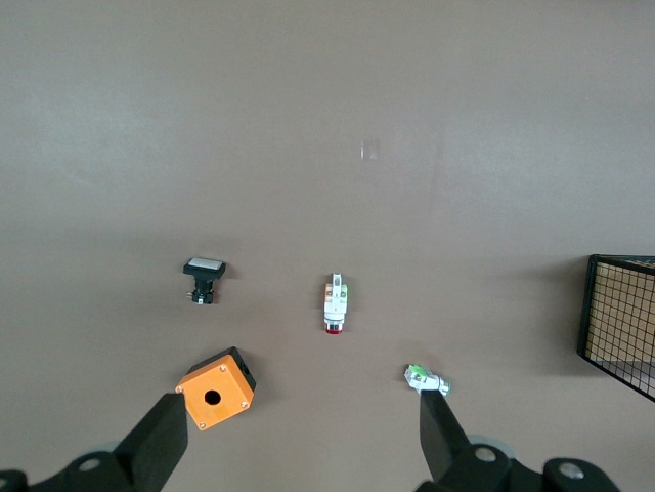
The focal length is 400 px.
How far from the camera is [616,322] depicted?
0.53 m

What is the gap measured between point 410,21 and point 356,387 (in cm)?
52.2

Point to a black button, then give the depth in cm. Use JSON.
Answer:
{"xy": [203, 278], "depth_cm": 53.6}

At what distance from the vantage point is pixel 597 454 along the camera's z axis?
0.63 metres

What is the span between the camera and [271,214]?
55.6 centimetres

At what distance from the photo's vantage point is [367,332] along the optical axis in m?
0.59

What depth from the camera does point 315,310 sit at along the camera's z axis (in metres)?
0.58

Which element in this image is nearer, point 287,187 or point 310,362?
point 287,187

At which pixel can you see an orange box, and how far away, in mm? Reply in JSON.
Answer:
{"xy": [215, 387], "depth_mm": 524}

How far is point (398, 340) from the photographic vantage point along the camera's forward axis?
1.935 feet

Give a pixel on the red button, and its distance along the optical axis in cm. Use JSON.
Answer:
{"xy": [335, 305], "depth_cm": 54.3}

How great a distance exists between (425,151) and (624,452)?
57.7 centimetres

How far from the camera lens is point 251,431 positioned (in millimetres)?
604

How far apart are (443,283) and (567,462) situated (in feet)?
1.61

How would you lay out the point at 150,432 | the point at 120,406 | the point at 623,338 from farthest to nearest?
1. the point at 120,406
2. the point at 623,338
3. the point at 150,432

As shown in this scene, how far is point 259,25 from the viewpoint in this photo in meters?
0.52

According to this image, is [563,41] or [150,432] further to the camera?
[563,41]

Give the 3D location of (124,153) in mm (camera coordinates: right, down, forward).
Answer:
(-281, -132, 537)

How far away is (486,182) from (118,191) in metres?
0.52

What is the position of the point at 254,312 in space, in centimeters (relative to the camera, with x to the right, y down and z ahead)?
(-11.1, 8.9, 57.6)
